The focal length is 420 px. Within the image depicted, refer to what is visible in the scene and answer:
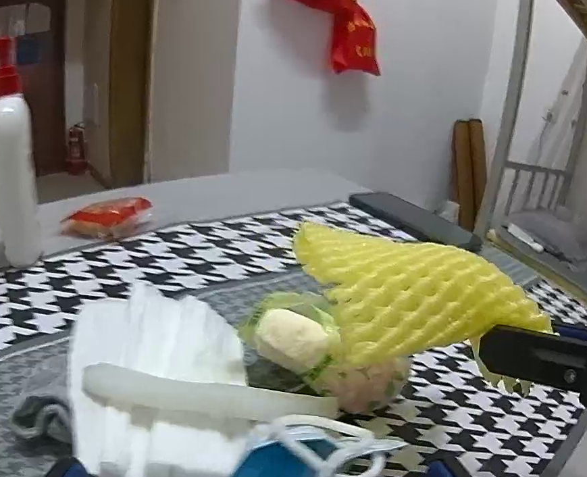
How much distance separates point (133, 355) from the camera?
0.181 metres

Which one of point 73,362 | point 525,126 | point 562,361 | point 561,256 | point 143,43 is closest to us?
point 562,361

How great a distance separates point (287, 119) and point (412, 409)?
1.400 m

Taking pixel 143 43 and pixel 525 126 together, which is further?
pixel 143 43

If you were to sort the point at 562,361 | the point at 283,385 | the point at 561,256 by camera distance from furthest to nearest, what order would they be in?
the point at 561,256 > the point at 283,385 > the point at 562,361

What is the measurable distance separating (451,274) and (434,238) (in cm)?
29.7

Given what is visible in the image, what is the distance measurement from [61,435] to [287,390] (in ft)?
0.381

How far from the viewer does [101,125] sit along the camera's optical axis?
2771mm

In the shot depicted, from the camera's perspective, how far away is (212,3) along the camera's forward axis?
1.351m

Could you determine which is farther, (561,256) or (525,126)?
(525,126)

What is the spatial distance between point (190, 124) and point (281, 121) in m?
0.393

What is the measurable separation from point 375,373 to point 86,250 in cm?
27.1

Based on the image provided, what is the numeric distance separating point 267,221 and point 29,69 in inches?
140.48

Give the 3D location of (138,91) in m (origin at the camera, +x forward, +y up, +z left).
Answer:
(2.513, 1.022, 0.978)

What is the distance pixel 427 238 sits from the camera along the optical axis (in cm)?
43.5

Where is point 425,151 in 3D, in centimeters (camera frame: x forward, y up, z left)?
(204.4, 47.2, -67.0)

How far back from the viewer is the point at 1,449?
14.0 centimetres

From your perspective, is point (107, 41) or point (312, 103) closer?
point (312, 103)

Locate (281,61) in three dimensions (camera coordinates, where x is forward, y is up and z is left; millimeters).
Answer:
(1383, 635, 30)

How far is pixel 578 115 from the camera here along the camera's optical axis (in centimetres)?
176.3

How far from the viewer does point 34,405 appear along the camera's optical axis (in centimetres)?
14.2

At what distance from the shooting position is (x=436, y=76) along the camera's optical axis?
1.885m

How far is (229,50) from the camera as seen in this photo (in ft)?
4.303
